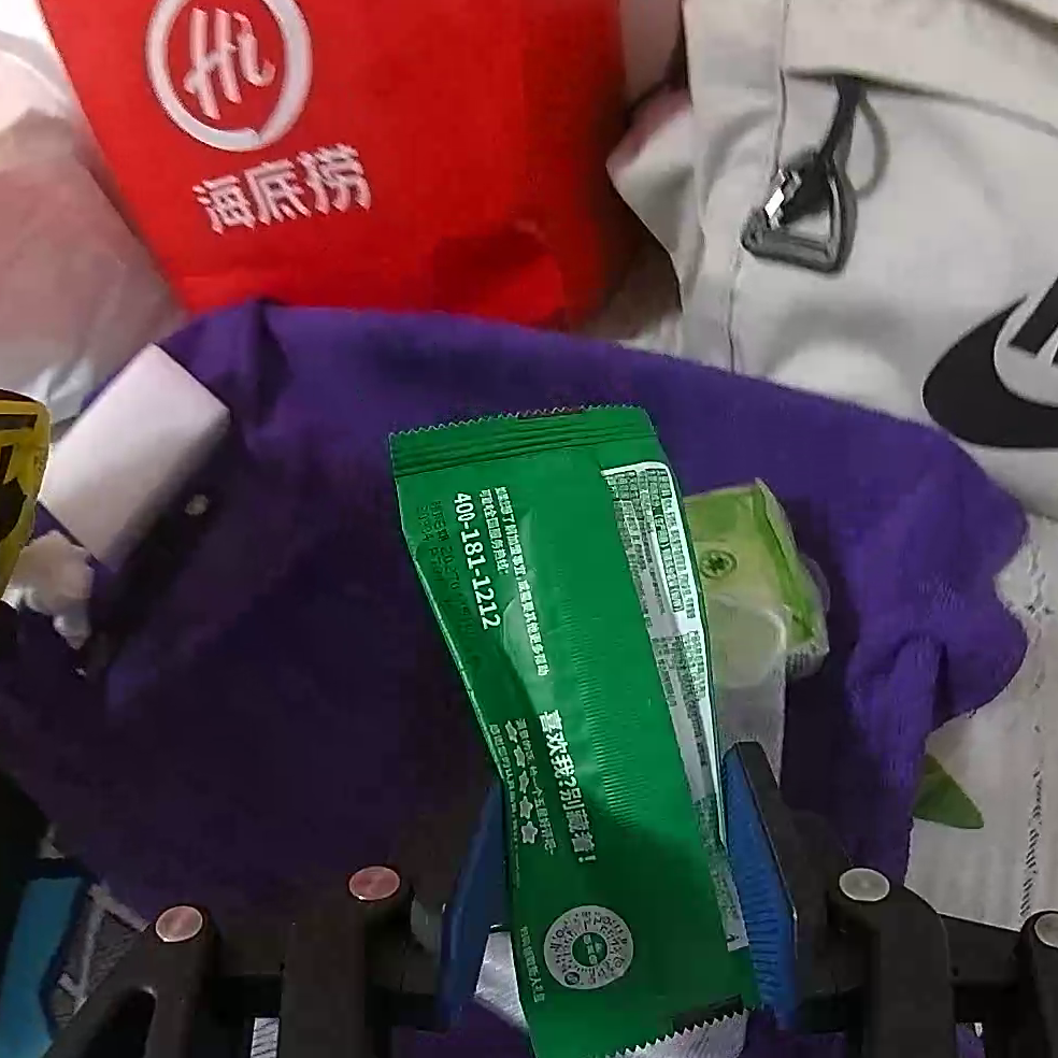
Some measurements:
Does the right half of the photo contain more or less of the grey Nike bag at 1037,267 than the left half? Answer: more
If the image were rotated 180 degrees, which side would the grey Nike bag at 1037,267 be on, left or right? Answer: left
